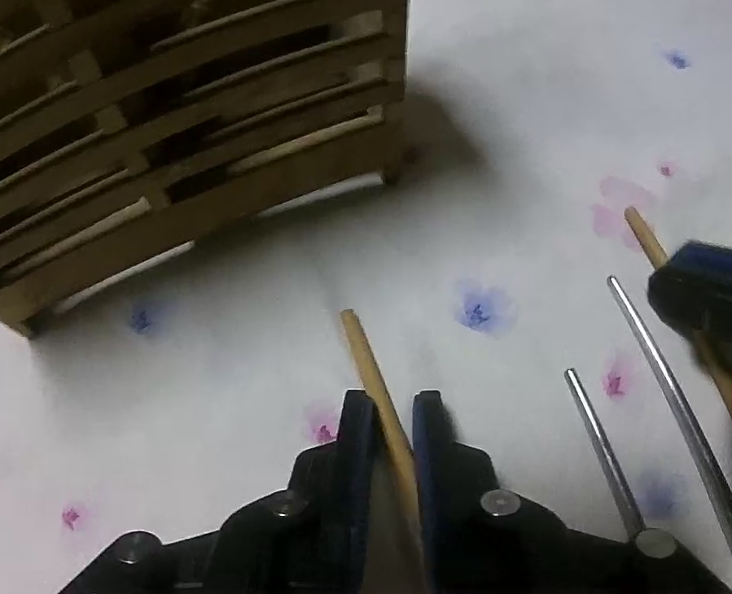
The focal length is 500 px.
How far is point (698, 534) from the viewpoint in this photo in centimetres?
9.3

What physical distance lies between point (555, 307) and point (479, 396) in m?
0.03

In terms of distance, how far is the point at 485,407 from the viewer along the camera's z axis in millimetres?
111

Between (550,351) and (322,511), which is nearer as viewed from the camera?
(322,511)

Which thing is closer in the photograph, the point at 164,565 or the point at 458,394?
the point at 164,565

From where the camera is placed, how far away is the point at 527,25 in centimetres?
17.0

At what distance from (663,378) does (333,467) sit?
0.275ft

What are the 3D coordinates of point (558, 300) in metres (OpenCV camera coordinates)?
(0.049, 0.001, 0.122)

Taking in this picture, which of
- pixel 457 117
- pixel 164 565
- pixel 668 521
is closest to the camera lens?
pixel 164 565

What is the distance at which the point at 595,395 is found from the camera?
4.33 inches

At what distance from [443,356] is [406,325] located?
0.01 metres

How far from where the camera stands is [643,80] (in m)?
0.15

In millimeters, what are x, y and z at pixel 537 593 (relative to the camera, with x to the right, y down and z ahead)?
(22, 39, 54)

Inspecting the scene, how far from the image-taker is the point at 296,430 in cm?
11.6

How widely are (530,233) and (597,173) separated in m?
0.03

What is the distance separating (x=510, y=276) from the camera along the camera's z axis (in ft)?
0.41

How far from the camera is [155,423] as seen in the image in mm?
119

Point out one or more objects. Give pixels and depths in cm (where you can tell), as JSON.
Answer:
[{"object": "flowered tablecloth", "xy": [549, 89], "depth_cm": 15.2}, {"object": "wooden chopstick", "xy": [366, 351], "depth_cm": 11.9}, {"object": "slatted wooden utensil holder", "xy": [124, 89]}, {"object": "stick", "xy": [639, 228]}]
